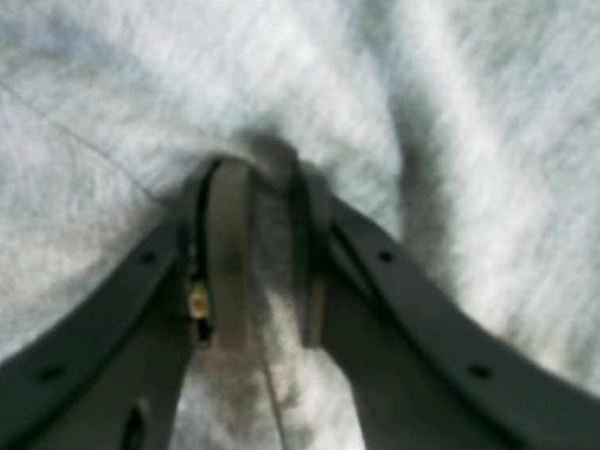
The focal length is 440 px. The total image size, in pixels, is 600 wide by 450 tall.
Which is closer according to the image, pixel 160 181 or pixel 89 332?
pixel 89 332

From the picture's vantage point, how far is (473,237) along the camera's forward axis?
0.107 meters

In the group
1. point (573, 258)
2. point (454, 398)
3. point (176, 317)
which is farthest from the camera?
point (573, 258)

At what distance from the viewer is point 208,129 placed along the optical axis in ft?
0.336

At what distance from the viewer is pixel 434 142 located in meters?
0.104

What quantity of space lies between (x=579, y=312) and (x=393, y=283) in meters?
0.070

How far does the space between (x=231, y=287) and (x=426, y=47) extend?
0.071 meters

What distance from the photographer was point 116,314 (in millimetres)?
66

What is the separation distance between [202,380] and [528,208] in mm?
91

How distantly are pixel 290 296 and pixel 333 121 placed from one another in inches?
1.67

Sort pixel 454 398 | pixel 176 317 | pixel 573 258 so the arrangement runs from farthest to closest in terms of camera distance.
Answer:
1. pixel 573 258
2. pixel 176 317
3. pixel 454 398

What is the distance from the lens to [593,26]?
0.103 m

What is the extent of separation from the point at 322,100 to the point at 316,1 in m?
0.025

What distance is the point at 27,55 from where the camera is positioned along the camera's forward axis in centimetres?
10.0

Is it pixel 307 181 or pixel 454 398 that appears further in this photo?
pixel 307 181

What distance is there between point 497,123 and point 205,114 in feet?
0.226

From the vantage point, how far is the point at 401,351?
66mm

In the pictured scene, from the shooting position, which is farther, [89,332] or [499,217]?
[499,217]

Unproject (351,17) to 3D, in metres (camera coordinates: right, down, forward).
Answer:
(0.012, -0.050, 0.107)

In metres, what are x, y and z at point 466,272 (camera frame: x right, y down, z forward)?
(0.040, 0.011, 0.109)

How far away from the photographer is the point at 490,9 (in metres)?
0.104

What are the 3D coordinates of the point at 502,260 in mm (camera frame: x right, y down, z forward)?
(49, 9, 112)

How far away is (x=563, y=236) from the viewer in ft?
0.373
